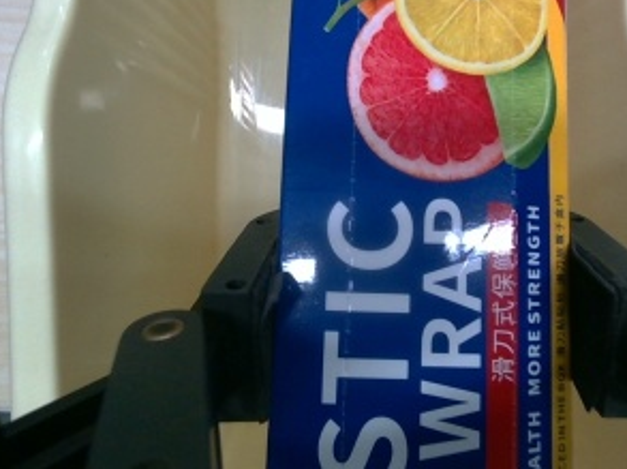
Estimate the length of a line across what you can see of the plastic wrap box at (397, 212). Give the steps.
Physical size ~ 5.2 cm
Edges: (281, 212), (568, 212)
Size in the image = 568 - 281 = 287 px
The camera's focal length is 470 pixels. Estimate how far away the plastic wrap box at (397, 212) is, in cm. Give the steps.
Distance from the camera = focal length * physical size / size in the image = 470 * 5.2 / 287 = 8.5 cm
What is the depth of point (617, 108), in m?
0.141
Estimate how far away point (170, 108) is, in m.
0.188
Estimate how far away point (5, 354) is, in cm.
25.5
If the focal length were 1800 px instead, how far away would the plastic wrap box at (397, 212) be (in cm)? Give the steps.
Distance from the camera = focal length * physical size / size in the image = 1800 * 5.2 / 287 = 32.6 cm
